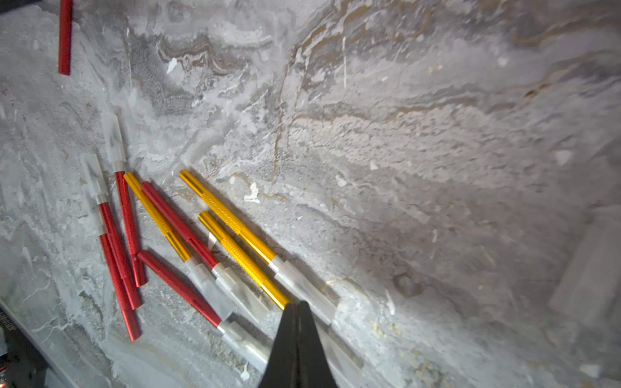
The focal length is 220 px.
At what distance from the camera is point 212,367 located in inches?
6.75

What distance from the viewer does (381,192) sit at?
12.1 centimetres

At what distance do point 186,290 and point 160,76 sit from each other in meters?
0.164

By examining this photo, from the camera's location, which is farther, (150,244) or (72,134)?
(72,134)

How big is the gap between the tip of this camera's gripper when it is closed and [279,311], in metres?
0.061

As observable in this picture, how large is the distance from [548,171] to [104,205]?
0.314m

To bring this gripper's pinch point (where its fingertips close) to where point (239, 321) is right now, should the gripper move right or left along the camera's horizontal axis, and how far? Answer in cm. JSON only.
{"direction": "left", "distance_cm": 4.4}

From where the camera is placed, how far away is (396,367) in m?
0.122

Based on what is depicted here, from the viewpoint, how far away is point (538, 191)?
98 millimetres

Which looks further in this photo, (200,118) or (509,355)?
(200,118)

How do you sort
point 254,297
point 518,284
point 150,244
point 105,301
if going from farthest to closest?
1. point 105,301
2. point 150,244
3. point 254,297
4. point 518,284

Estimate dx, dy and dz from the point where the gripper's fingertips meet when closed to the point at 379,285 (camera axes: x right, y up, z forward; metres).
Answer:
(0.046, 0.000, 0.028)

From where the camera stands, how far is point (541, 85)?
9.6 centimetres

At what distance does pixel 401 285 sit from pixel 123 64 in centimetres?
27.5

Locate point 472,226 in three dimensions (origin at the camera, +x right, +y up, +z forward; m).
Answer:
(0.086, -0.016, 0.107)

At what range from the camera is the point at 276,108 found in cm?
14.3

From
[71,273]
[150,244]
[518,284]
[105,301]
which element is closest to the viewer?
[518,284]

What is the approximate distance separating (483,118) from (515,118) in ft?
0.040

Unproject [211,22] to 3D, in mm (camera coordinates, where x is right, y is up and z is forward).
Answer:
(-63, 116, 159)

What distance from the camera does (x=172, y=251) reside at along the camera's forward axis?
184 mm

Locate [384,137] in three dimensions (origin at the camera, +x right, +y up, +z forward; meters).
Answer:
(0.048, 0.028, 0.120)

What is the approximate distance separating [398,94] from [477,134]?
0.042 metres

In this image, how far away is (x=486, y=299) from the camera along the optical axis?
0.106m

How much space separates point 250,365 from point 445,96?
0.204 meters

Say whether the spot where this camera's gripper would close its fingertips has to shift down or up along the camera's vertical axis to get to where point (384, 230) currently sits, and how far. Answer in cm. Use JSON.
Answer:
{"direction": "up", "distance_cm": 3.0}

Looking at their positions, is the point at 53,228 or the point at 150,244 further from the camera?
the point at 53,228

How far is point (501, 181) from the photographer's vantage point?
0.102 metres
